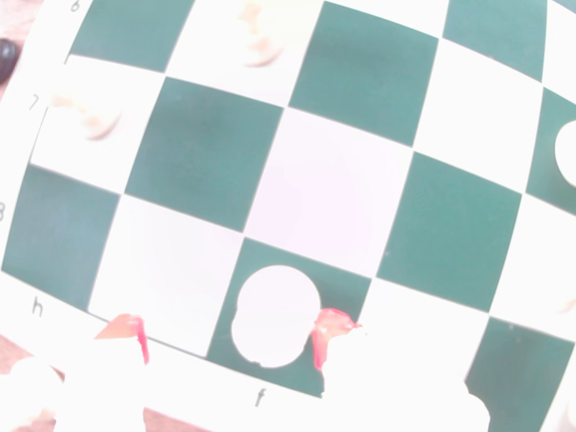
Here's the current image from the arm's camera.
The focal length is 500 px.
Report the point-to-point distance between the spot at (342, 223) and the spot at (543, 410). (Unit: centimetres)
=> 9.5 centimeters
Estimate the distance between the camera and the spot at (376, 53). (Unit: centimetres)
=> 13.4 centimeters
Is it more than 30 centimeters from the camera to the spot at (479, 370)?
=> No
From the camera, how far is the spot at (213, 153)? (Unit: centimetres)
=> 13.6 centimeters
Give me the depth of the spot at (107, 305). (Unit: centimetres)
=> 13.7 centimeters
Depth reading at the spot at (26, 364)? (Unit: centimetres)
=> 13.6 centimeters
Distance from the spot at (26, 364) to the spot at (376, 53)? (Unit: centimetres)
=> 14.8 centimeters
